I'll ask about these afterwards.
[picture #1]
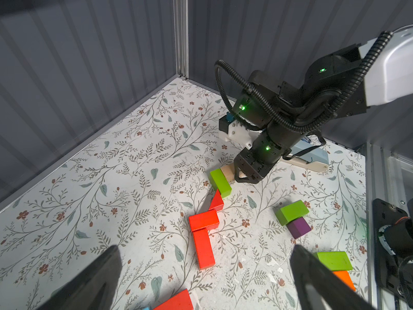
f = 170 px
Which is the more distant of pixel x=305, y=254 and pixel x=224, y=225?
The farther one is pixel x=224, y=225.
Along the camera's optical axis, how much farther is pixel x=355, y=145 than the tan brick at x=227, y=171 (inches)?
6.6 inches more distance.
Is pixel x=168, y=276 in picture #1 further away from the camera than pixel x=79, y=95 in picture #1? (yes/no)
No.
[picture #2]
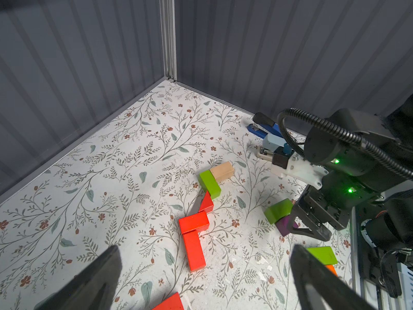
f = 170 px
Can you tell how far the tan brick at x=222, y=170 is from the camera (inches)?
I'd say 17.3 inches.
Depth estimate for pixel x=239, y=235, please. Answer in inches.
The camera is 14.9 inches from pixel x=239, y=235.
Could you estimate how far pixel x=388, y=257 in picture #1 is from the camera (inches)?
14.2 inches from the camera.
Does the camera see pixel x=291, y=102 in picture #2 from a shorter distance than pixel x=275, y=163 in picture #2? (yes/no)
No.
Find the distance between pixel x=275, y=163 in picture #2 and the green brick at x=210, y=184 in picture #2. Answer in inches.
Just about 6.1 inches.
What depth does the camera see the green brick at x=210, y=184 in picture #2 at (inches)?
About 16.2 inches from the camera.
